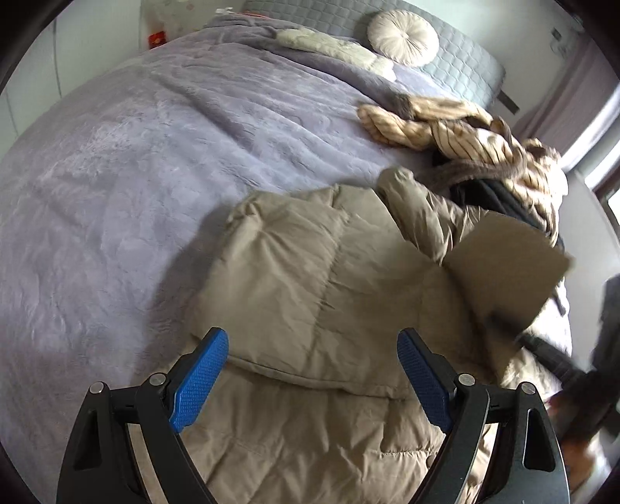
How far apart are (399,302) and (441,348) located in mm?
61

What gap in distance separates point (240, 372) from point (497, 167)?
49.6 cm

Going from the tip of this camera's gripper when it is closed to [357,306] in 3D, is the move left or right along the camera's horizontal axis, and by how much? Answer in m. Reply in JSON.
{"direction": "right", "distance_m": 0.039}

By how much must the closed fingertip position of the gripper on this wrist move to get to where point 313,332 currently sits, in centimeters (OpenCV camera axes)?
(0.2, 1.9, 4.9)

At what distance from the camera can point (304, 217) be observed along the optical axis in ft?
0.734

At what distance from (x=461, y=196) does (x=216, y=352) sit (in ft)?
1.421

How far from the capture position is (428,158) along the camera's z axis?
1.439 ft

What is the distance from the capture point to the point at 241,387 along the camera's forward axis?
16.0 centimetres

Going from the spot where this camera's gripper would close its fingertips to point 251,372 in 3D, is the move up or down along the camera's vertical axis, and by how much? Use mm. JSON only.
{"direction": "down", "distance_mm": 49}

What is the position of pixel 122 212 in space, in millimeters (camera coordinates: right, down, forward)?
(-229, -62, 221)

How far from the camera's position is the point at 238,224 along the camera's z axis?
20.8 cm

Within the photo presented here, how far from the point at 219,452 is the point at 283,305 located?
0.130 m

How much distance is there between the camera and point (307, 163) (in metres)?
0.337

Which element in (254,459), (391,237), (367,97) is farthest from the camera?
(367,97)

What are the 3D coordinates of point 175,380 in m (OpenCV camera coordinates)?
(-0.049, 0.042, 0.068)

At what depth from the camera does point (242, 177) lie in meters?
0.293

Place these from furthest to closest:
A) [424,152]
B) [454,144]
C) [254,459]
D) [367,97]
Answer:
[367,97] > [424,152] > [454,144] > [254,459]

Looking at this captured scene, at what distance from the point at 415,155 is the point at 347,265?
37.3 centimetres

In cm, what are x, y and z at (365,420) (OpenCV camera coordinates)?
(4.5, 13.1, 16.5)

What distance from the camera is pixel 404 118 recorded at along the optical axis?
1.629 ft

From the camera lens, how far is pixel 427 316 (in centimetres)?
20.5

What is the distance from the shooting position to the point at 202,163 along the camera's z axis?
289mm

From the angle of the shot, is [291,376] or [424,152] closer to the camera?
[291,376]

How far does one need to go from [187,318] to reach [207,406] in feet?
0.285

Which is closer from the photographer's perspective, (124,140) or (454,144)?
(124,140)

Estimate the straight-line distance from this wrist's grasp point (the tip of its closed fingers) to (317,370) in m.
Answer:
0.061

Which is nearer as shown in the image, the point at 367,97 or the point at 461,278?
the point at 461,278
